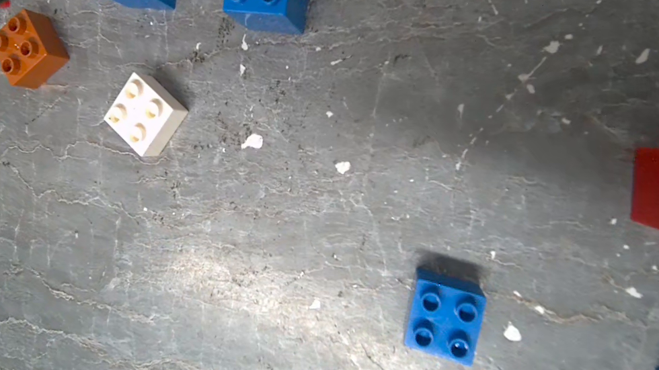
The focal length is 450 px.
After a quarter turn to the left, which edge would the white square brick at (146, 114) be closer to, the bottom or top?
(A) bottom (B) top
(A) bottom
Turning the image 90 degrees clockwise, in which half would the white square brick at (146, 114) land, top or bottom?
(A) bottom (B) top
(B) top
